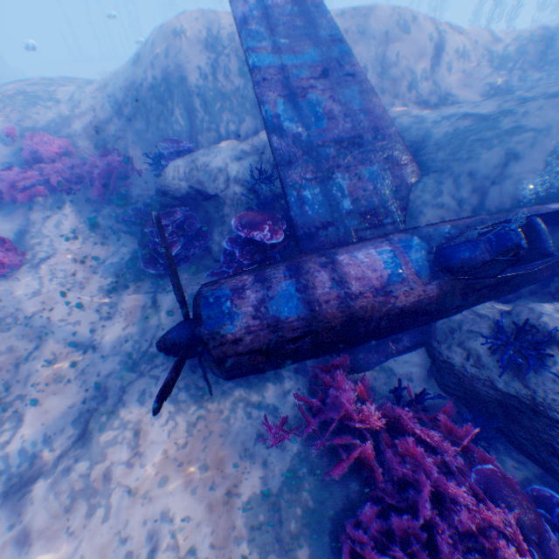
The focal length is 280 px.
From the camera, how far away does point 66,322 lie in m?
4.96

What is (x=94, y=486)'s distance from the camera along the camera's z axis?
10.7ft

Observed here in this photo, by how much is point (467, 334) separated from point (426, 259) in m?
1.39

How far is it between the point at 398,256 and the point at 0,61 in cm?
4700

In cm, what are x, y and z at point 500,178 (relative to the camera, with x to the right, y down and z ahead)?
(360, -164, 455)

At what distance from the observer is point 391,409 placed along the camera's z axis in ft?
11.6

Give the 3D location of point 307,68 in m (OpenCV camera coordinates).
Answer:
(0.53, -3.95, 5.23)

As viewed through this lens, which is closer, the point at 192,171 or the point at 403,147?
the point at 403,147

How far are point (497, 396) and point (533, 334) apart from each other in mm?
899

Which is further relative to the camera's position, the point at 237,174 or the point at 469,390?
the point at 237,174

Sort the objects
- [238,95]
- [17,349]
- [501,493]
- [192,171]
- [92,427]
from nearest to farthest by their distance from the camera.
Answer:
[501,493]
[92,427]
[17,349]
[192,171]
[238,95]

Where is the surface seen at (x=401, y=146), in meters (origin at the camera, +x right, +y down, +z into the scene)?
(2.27, -2.48, 5.21)

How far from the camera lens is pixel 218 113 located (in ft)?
24.9

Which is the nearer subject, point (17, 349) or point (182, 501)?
point (182, 501)

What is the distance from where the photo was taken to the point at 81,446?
3.55 meters

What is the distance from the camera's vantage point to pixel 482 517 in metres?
2.65

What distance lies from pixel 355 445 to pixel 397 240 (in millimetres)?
2590

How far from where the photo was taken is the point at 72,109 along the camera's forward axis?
8602 mm

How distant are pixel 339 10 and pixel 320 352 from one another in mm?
9207

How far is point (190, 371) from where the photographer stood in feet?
14.2

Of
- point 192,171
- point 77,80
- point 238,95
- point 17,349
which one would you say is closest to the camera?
point 17,349

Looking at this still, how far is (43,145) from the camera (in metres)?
7.30

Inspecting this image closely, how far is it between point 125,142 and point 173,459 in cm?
817
